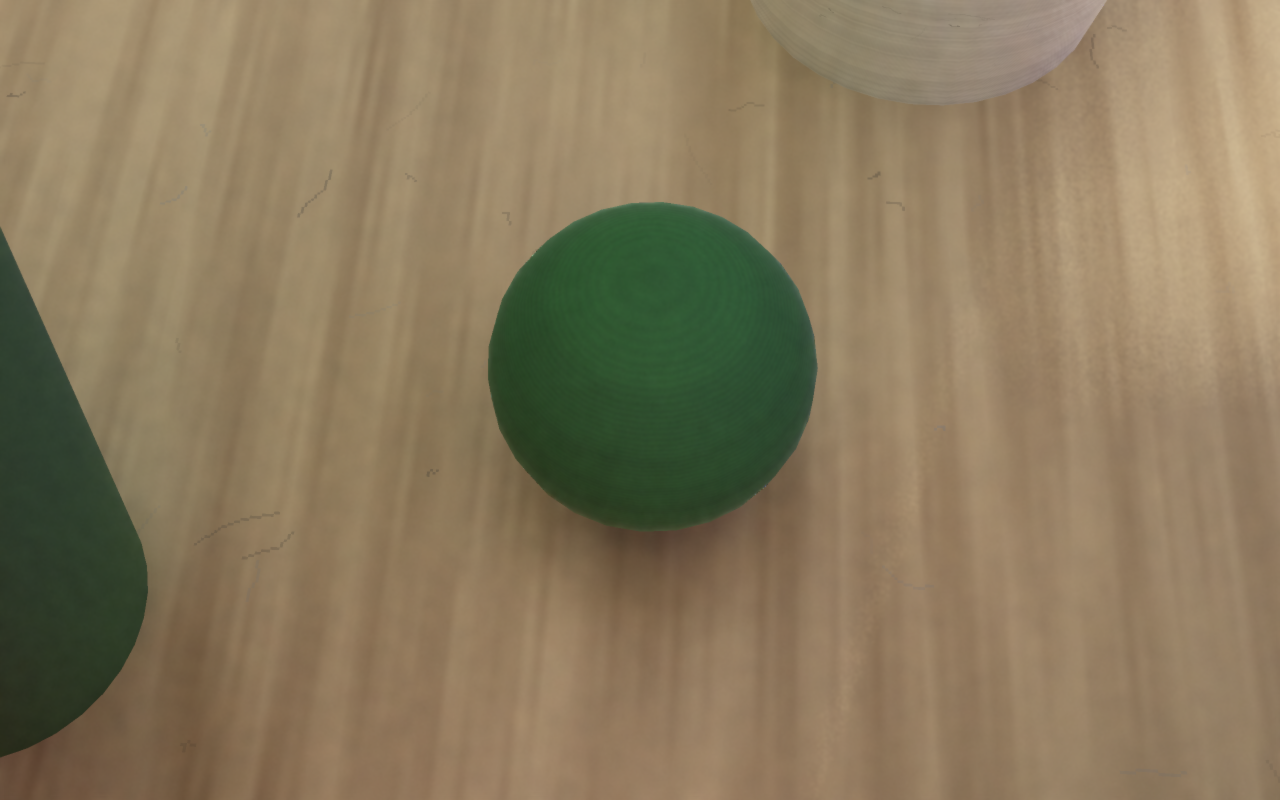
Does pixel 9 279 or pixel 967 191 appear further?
pixel 967 191

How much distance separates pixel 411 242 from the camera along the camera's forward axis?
26.6 cm

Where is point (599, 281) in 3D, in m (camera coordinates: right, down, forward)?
(-0.005, -0.016, 0.206)

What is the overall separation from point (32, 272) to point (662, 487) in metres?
0.12

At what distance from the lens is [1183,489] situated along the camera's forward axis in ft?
0.80

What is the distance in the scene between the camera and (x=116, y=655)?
225 mm

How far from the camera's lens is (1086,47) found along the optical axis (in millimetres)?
286

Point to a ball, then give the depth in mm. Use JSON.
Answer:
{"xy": [652, 366], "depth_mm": 203}

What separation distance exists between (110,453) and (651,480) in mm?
93

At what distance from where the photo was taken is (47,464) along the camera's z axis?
0.599 feet

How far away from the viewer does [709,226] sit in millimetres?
215

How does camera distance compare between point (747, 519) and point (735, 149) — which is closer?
point (747, 519)

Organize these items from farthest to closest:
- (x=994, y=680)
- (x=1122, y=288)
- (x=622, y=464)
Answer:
(x=1122, y=288), (x=994, y=680), (x=622, y=464)

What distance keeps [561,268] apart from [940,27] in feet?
0.28

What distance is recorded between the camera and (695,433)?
205mm

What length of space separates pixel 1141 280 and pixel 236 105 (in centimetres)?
16.1

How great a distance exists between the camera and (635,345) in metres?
0.20

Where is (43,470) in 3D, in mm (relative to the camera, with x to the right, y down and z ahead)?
(-70, 8, 182)
